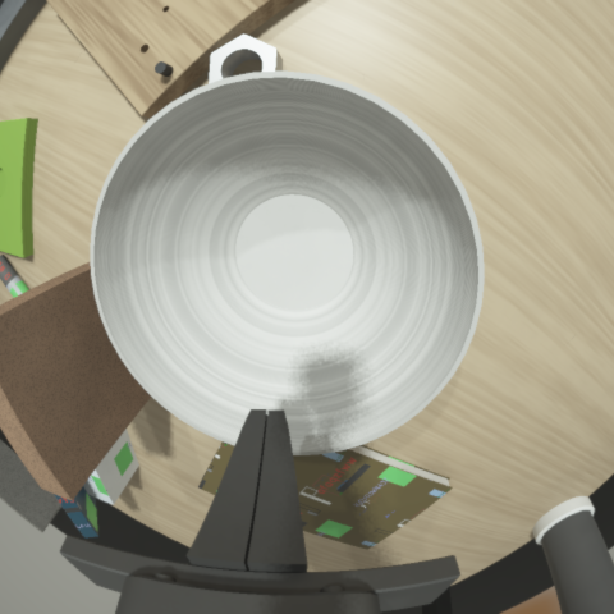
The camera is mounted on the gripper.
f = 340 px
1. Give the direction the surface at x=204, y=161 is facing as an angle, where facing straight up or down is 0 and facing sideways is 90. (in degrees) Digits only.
56
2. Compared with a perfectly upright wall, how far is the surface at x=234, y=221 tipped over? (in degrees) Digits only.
45
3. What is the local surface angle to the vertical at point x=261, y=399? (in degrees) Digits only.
29
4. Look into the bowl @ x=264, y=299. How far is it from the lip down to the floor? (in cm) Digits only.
8
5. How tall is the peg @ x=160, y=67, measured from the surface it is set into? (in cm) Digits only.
1
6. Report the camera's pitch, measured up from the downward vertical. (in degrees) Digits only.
23
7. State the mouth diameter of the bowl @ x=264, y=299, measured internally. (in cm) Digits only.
17
